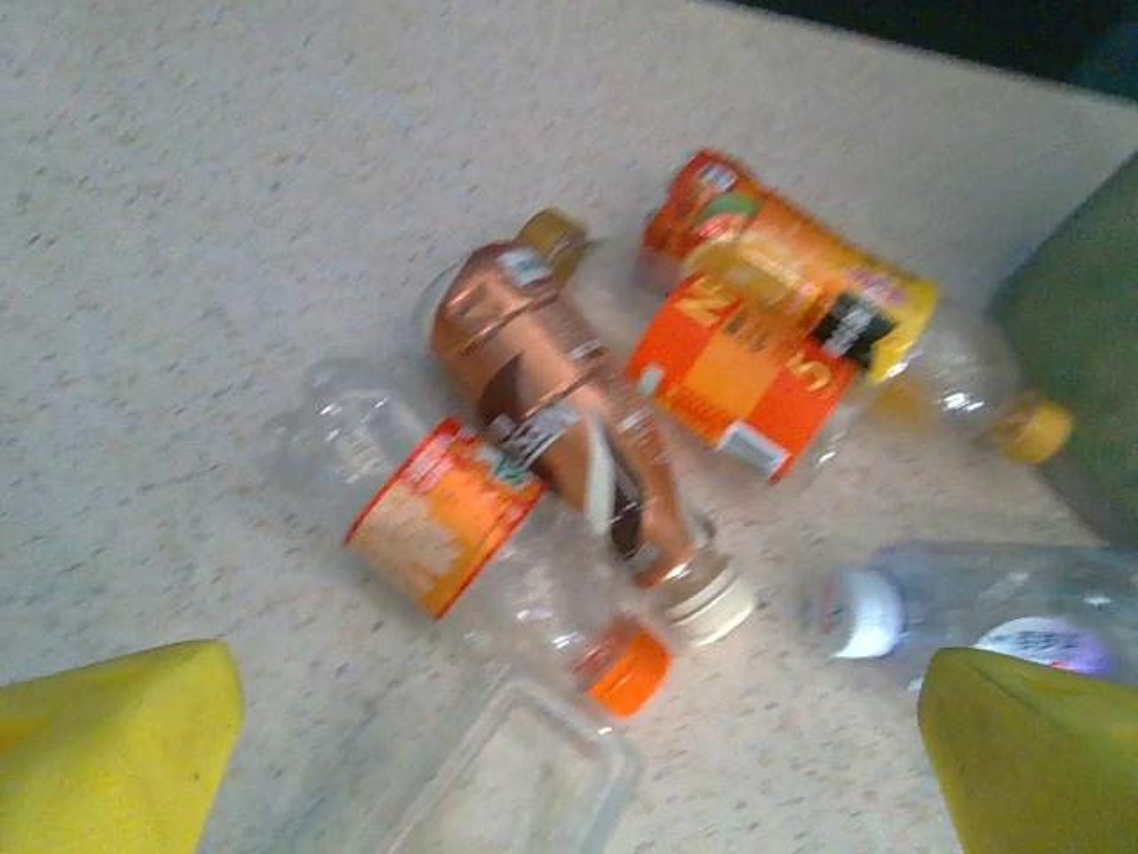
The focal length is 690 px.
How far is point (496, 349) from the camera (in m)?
0.246
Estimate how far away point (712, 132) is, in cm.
41.4
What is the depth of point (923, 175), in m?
0.436
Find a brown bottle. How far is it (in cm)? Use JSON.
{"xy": [516, 347], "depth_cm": 24.5}
